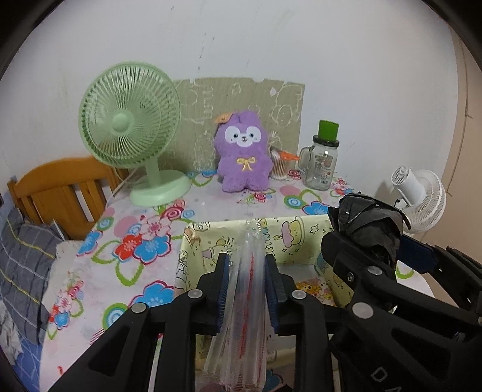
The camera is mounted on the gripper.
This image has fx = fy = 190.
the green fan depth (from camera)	241 mm
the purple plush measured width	119 mm
